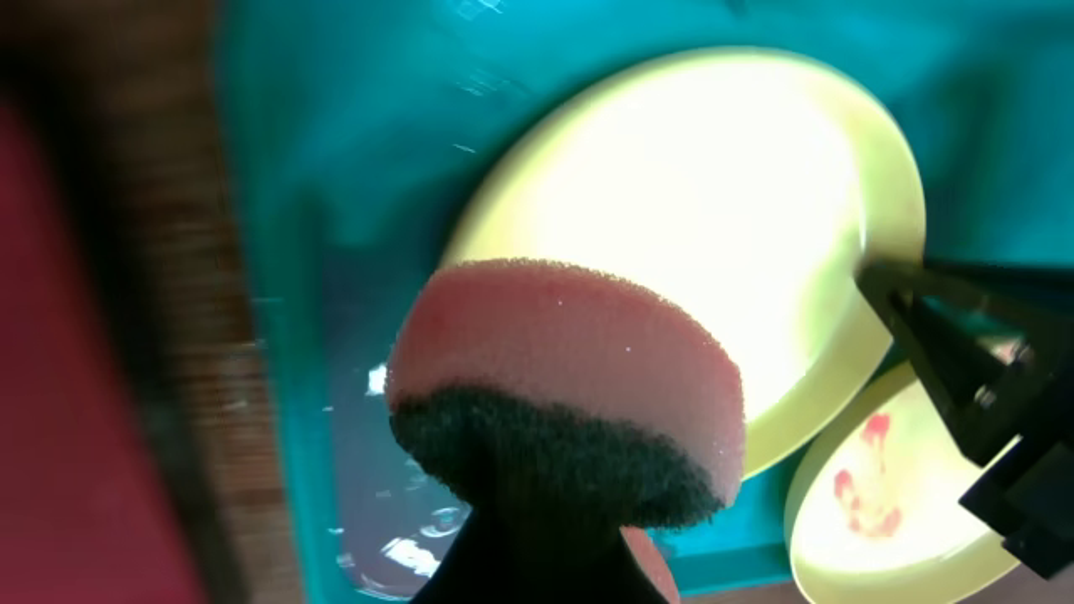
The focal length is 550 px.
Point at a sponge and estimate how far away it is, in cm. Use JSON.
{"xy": [564, 391], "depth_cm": 6.6}
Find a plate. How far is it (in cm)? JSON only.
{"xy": [714, 182], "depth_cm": 18.5}
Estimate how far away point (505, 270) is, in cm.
7.5
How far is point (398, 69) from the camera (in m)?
0.15
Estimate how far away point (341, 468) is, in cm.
21.8
